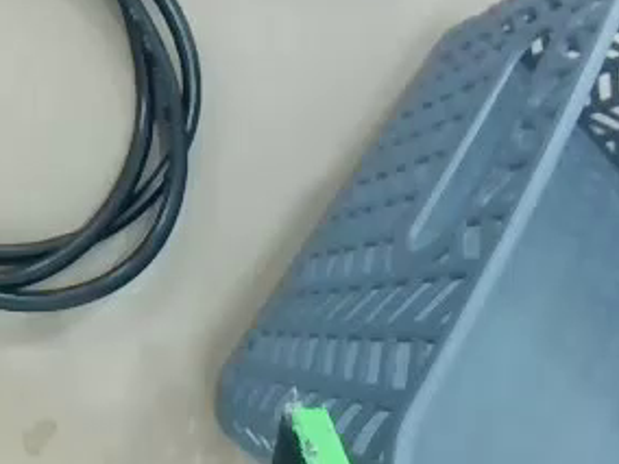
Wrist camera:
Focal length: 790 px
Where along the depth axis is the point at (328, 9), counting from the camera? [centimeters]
30.1 centimeters
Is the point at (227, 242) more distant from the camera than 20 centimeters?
yes
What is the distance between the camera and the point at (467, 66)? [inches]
10.7 inches
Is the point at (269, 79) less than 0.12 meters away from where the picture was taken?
no
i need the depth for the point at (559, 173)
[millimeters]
344 millimeters
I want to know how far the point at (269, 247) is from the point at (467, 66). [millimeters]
95 millimeters
